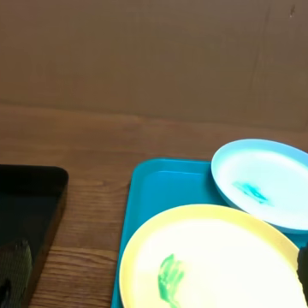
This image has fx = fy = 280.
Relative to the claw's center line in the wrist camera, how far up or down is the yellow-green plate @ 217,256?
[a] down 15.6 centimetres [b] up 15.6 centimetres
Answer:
[a]
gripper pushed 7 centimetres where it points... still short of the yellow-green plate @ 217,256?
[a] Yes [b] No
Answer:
[a]
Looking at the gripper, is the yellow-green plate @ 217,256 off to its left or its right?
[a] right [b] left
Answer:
[a]
